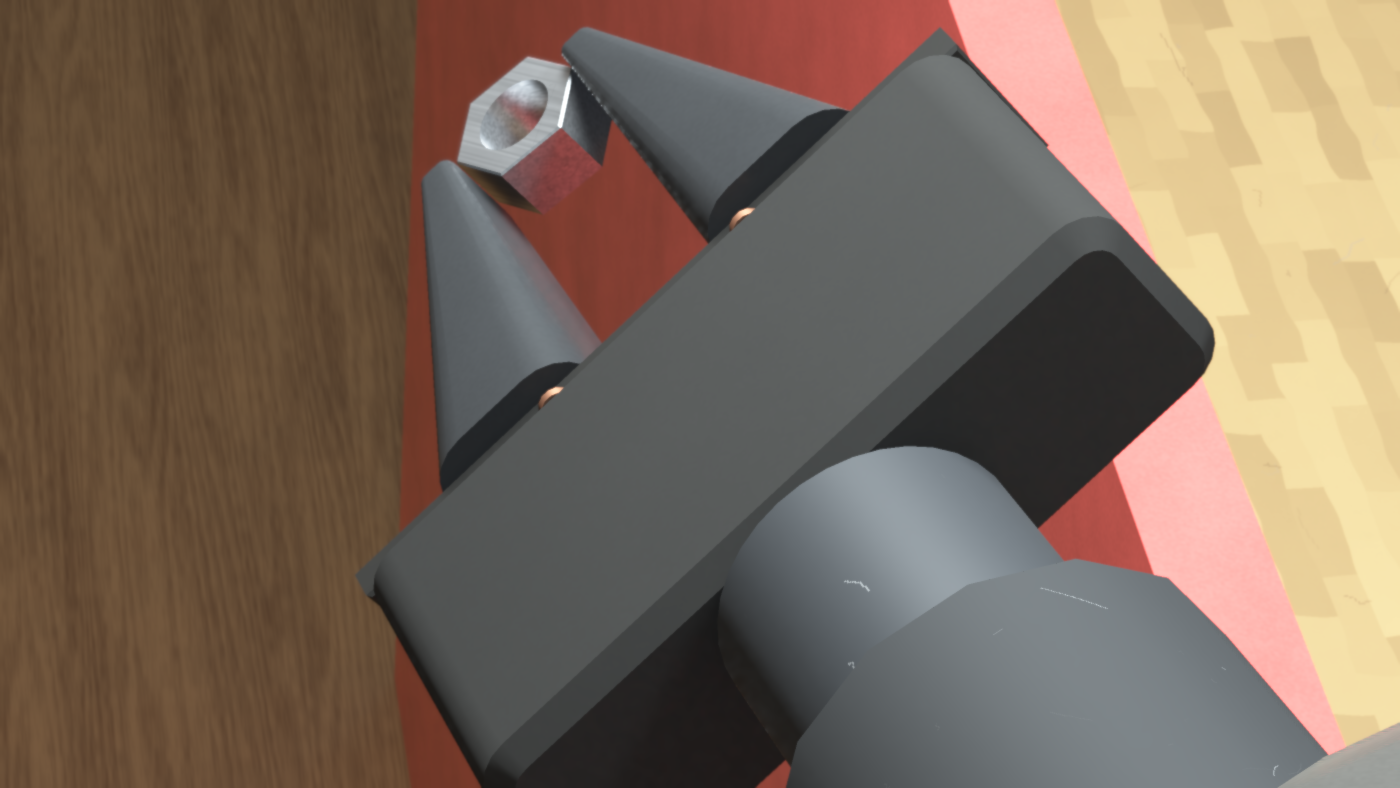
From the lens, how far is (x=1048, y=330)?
0.474m

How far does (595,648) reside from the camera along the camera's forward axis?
478mm

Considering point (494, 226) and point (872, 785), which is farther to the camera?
point (494, 226)

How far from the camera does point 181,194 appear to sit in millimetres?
2174

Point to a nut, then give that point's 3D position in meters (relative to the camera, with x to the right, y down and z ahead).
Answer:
(534, 136), at (-0.024, -0.037, 0.566)

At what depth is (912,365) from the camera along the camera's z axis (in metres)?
0.473

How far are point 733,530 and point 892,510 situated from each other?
24 millimetres

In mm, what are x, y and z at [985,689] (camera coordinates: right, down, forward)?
(30, 31, 420)

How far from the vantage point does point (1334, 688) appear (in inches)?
36.50

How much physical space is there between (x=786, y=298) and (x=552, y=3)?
2.535 feet

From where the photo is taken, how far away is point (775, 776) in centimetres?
95.2

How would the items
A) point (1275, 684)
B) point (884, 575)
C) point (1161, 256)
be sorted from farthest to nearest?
1. point (1161, 256)
2. point (1275, 684)
3. point (884, 575)

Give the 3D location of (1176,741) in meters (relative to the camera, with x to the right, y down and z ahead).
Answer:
(0.049, 0.036, 0.409)

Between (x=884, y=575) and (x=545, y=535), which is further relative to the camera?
(x=545, y=535)

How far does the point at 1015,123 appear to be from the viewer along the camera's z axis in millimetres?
491

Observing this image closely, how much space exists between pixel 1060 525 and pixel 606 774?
0.211 meters

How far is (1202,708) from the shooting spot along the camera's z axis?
41.4 cm

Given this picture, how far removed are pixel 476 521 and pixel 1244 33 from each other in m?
0.654
